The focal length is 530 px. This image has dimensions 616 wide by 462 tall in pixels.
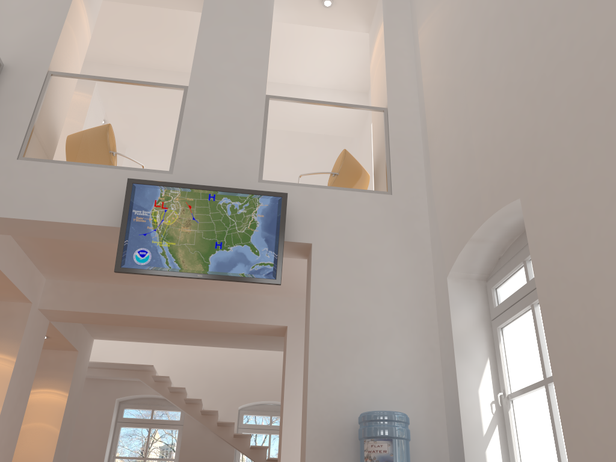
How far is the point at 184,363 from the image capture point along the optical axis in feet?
34.4

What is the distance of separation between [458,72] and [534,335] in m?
2.33

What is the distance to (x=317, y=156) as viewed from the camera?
533 cm

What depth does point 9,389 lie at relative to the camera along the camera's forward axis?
6080 mm

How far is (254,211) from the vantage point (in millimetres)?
4672

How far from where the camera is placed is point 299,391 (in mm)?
6624

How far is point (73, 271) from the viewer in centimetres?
663

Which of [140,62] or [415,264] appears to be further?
[140,62]

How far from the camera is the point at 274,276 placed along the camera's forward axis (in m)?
4.56

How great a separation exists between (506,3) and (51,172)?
13.2ft

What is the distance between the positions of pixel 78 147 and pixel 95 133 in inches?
8.4

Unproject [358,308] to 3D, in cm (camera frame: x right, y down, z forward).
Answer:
(44, 67, 461)

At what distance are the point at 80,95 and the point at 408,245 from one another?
3.54m

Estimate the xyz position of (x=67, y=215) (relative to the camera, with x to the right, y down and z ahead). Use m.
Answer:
(-2.11, -0.13, 4.67)

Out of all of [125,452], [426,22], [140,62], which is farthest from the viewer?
[125,452]

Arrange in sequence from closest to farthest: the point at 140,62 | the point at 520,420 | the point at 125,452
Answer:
the point at 520,420, the point at 140,62, the point at 125,452

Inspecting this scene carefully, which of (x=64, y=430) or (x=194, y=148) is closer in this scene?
(x=194, y=148)

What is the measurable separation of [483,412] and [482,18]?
120 inches

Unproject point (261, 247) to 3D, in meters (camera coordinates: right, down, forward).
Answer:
(-0.40, 0.14, 4.61)

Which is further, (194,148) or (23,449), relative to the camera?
(23,449)

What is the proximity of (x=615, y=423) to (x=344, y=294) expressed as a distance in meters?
2.55

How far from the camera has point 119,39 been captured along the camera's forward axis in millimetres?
7960

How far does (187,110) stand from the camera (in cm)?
536
